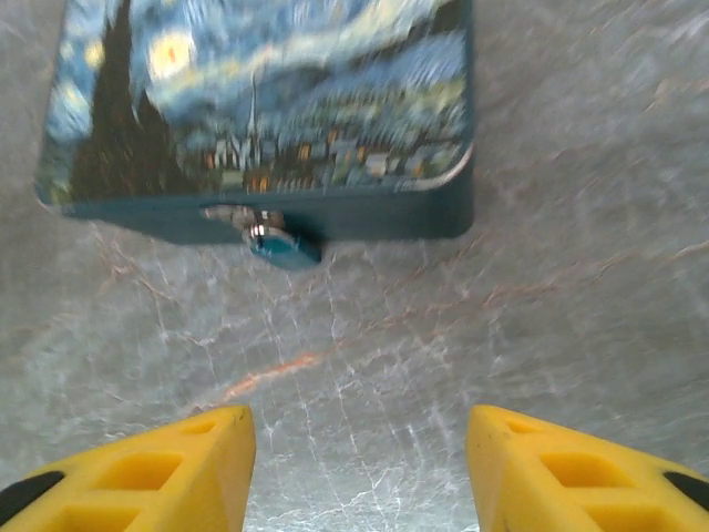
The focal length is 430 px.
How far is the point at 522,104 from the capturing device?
7.85 inches

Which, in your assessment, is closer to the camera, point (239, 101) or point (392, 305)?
point (239, 101)

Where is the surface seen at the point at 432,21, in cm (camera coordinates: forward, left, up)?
(13.6, -2.3, 7.6)

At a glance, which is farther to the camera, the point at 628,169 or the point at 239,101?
the point at 628,169

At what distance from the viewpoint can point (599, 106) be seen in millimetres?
190

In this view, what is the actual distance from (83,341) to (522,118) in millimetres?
264

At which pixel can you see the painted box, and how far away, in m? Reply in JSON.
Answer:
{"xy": [266, 100], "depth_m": 0.149}

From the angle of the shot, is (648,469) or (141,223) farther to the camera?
(141,223)

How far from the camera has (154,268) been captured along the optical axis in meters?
0.242

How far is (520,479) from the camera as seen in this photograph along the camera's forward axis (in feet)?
0.211

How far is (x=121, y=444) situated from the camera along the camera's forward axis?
7.2 cm

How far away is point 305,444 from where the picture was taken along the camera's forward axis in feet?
0.654

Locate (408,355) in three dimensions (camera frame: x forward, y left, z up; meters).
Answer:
(0.193, -0.022, -0.041)

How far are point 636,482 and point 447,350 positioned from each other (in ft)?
0.420

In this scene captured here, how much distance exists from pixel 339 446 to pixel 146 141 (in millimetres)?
150

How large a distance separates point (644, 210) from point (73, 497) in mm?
203

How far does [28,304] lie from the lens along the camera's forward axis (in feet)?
0.871

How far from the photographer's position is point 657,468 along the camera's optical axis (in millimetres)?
64
